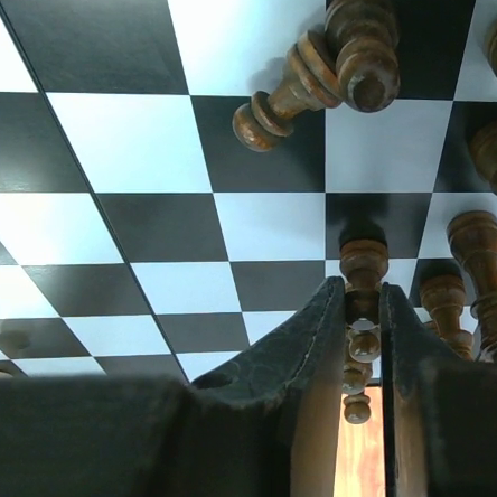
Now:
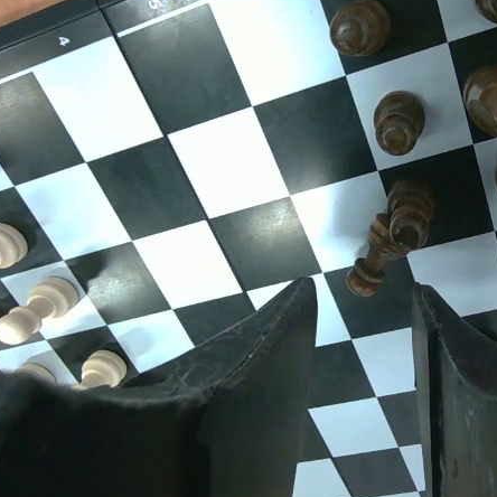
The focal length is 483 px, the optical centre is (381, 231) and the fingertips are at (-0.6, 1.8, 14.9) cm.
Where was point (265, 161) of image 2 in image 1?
out of view
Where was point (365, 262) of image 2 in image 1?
[269, 100]
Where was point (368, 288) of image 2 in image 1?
[267, 141]
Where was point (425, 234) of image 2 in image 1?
[394, 94]
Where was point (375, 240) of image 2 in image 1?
[299, 74]
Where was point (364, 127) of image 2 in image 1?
out of view
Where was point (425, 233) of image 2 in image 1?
[395, 92]
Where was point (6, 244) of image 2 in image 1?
out of view
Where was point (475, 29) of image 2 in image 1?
out of view
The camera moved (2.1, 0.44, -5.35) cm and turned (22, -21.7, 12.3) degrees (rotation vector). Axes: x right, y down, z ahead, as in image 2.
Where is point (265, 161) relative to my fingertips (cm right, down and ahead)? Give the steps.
Same point in image 1: out of view, so can't triangulate
Depth by eye ≈ 15.9 cm
Right of the camera = (x - centre x) · depth / focal length = (265 - 381) · 15.9 / 483 = -3.8 cm
Down from the camera = (y - centre y) · depth / focal length = (161 - 231) · 15.9 / 483 = -2.3 cm
Offset = (right, down, depth) - fingertips = (-3.8, -2.3, 15.9) - (-0.6, 1.8, 14.9) = (-3.2, -4.1, 1.0) cm
If I closed now, would that point be between the fingertips? no
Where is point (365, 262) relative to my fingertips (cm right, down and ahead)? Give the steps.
Same point in image 1: (269, 100)
Lens distortion: small
With the camera's turn undone = (269, 100) rotated by (-22, 21.7, -12.3) degrees = (451, 296)
Shift in x = 451 - 365 = 86 px
Pixels from centre = 451 - 381 = 70 px
Depth = (focal length · move right - pixels from centre · move ahead) / shift = (483 · 2.1 - 70 · (-5.35)) / 86 = (1014.3 - (-374.5)) / 86 = 1388.8 / 86 = 16.1 cm
Right of the camera = (x - centre x) · depth / focal length = (365 - 381) · 16.1 / 483 = -0.5 cm
Down from the camera = (y - centre y) · depth / focal length = (262 - 231) · 16.1 / 483 = 1.0 cm
Offset = (right, down, depth) - fingertips = (-0.5, 1.0, 16.1) - (-0.6, 1.8, 14.9) = (0.1, -0.8, 1.2) cm
If I closed now, would that point be between the fingertips? maybe
